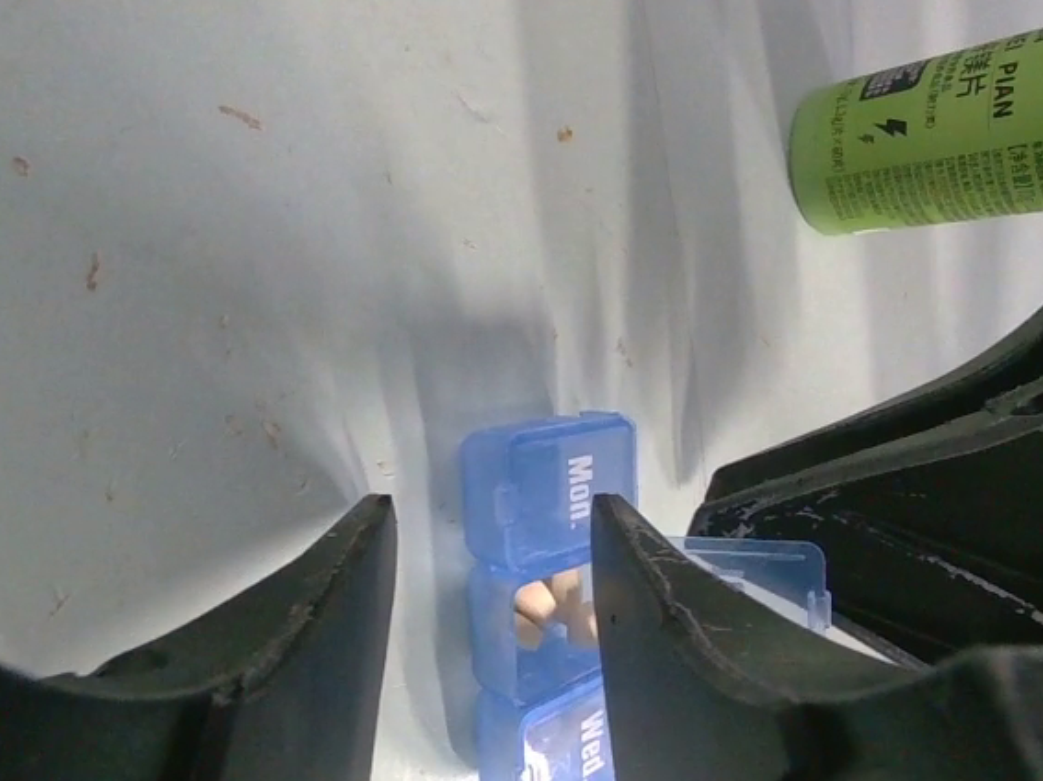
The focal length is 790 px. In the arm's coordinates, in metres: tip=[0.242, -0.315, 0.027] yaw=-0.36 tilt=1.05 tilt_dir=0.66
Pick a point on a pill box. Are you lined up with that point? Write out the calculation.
Pill box: at (541, 464)
Spot straight below the gripper: (468, 515)
Offset right in the picture ≈ 0.014 m
Offset up in the picture ≈ 0.009 m
Picture right, in the arm's axes = (cos(yaw), sin(yaw)) = (cos(-0.36), sin(-0.36)) = (0.936, -0.352)
Picture up, in the arm's axes = (-sin(yaw), cos(yaw)) = (0.352, 0.936)
Move = offset right × picture right + offset up × picture up = 0.014 × (0.936, -0.352) + 0.009 × (0.352, 0.936) = (0.016, 0.003) m
Goal = tip + move = (0.242, -0.315) + (0.016, 0.003) = (0.258, -0.312) m
Distance to move = √(0.016² + 0.003²) = 0.016 m
Lined up (within 0.02 m)? 0.016 < 0.02, so yes
